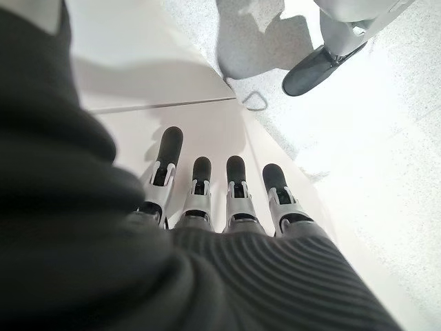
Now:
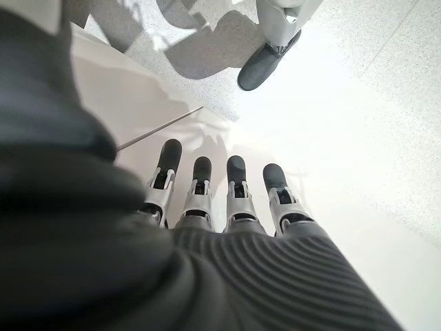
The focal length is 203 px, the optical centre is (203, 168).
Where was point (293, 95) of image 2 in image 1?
[337, 116]
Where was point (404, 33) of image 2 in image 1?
out of view
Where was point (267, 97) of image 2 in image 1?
[306, 109]
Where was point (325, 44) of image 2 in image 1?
[392, 71]
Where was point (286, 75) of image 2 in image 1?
[337, 92]
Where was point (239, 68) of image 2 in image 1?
[287, 70]
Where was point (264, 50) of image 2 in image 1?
[321, 55]
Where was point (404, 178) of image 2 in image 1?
[425, 244]
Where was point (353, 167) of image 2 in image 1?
[374, 214]
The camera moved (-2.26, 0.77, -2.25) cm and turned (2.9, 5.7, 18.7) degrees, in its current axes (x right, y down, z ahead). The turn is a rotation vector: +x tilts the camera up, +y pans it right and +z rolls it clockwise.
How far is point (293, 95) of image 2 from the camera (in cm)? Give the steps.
In image 1: (337, 116)
Lens distortion: small
With the camera's turn undone = (337, 116) rotated by (-2.9, -5.7, -18.7) degrees = (288, 95)
Shift in x = 288 − 293 = -5 px, too small to triangulate
Estimated depth ≈ 50.9 cm
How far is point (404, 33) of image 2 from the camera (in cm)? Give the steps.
In image 1: out of view, so can't triangulate
Estimated depth ≈ 43.1 cm
